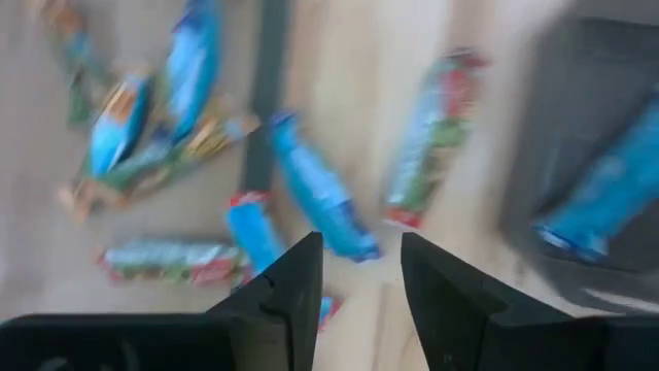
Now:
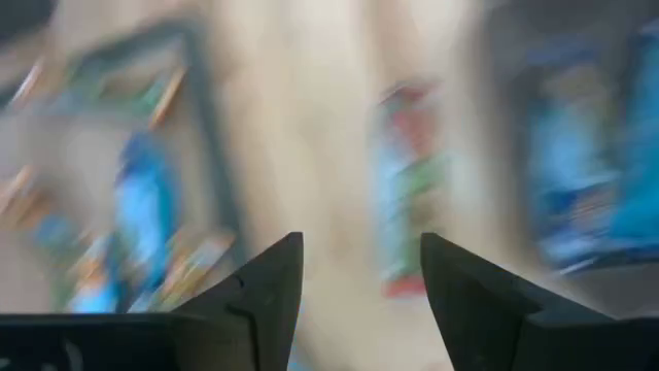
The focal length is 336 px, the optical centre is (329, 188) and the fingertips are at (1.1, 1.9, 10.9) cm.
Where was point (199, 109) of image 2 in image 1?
out of view
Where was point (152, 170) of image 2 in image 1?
[205, 32]
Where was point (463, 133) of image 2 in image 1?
[495, 113]
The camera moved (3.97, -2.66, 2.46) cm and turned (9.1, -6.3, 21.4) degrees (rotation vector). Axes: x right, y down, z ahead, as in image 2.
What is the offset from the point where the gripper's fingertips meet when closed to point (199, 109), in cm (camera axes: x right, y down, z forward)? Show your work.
Match in image 1: out of view, so can't triangulate
Depth by eye ≈ 26.3 cm
Right of the camera = (x - centre x) * depth / focal length = (199 - 329) * 26.3 / 336 = -10.2 cm
Down from the camera = (y - centre y) * depth / focal length = (109 - 188) * 26.3 / 336 = -6.2 cm
From the fingertips = (right, down, depth) - fingertips = (-10.2, -6.2, 26.3) - (1.1, 1.9, 10.9) = (-11.3, -8.1, 15.4) cm
Between the fingers? no
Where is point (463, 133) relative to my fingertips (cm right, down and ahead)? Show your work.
Match in image 1: (495, 113)
Lens distortion: small
Without the rotation = (495, 113) rotated by (-9.1, 6.3, -21.4) degrees = (505, 101)
Disparity in x = 505 - 463 = 42 px
Pixels from centre = 505 - 329 = 176 px
Depth = (focal length * move right - pixels from centre * move ahead) / disparity = (336 * 3.97 - 176 * 2.46) / 42 = (1333.92 - 432.96) / 42 = 900.96 / 42 = 21.5 cm
Right of the camera = (x - centre x) * depth / focal length = (463 - 329) * 21.5 / 336 = 8.6 cm
Down from the camera = (y - centre y) * depth / focal length = (133 - 188) * 21.5 / 336 = -3.5 cm
From the fingertips = (right, down, depth) - fingertips = (8.6, -3.5, 21.5) - (1.1, 1.9, 10.9) = (7.5, -5.4, 10.6) cm
Between the fingers? no
